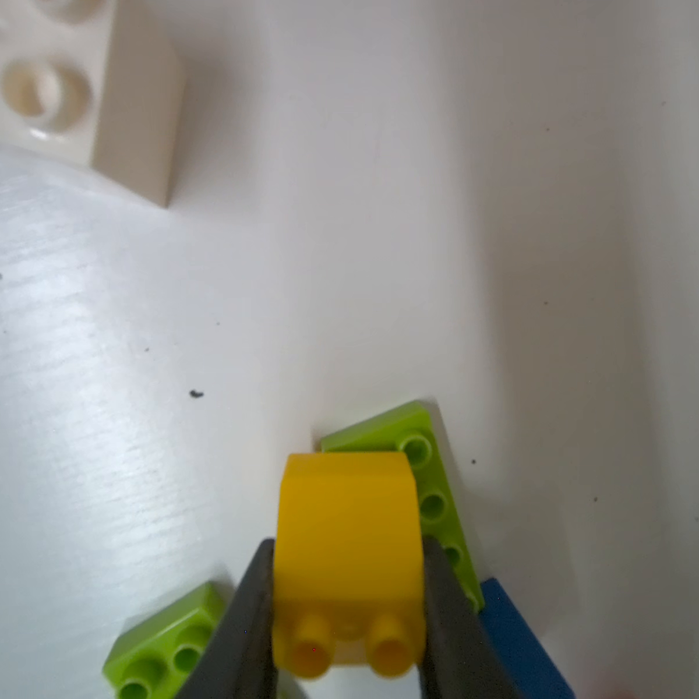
Could you tell me whether the yellow brick at pixel (x=348, y=557) would fit into a gap 0.7 inches wide? Answer yes or no.
no
Given the yellow brick at pixel (x=348, y=557) and the lime base brick at pixel (x=399, y=430), return the one farther from the camera. Answer in a sentence.
Of the yellow brick at pixel (x=348, y=557) and the lime base brick at pixel (x=399, y=430), the more remote from the camera is the lime base brick.
